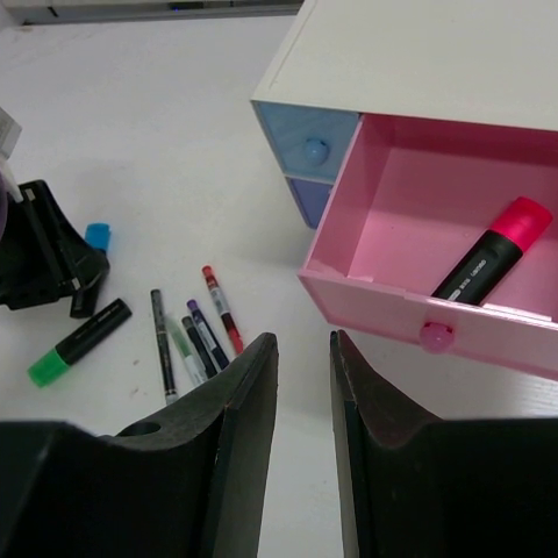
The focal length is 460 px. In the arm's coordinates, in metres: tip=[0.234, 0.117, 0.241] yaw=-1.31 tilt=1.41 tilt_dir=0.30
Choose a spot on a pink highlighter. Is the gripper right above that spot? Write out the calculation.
Pink highlighter: pixel (491, 251)
Spot straight below the gripper: (382, 458)
Error right in the picture ≈ 0.086 m
Error up in the picture ≈ 0.100 m
Picture right, in the arm's axes = (cos(yaw), sin(yaw)) = (cos(-1.31), sin(-1.31)) = (0.258, -0.966)
Picture up, in the arm's axes = (-sin(yaw), cos(yaw)) = (0.966, 0.258)
Move = error right × picture right + error up × picture up = 0.086 × (0.258, -0.966) + 0.100 × (0.966, 0.258) = (0.119, -0.057) m
New position = tip + move = (0.234, 0.117) + (0.119, -0.057) = (0.353, 0.060) m
Length of the move = √(0.119² + (-0.057)²) = 0.132 m
Lined up (within 0.02 m)? 0.132 ≥ 0.02, so no
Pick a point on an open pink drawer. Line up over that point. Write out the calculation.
Open pink drawer: pixel (457, 327)
Spot straight below the gripper: (382, 458)
Error right in the picture ≈ 0.056 m
Error up in the picture ≈ 0.041 m
Picture right, in the arm's axes = (cos(yaw), sin(yaw)) = (cos(-1.31), sin(-1.31)) = (0.258, -0.966)
Picture up, in the arm's axes = (-sin(yaw), cos(yaw)) = (0.966, 0.258)
Move = error right × picture right + error up × picture up = 0.056 × (0.258, -0.966) + 0.041 × (0.966, 0.258) = (0.054, -0.044) m
New position = tip + move = (0.234, 0.117) + (0.054, -0.044) = (0.288, 0.073) m
Length of the move = √(0.054² + (-0.044)²) = 0.070 m
Lined up before the move (within 0.02 m)? 0.070 ≥ 0.02, so no
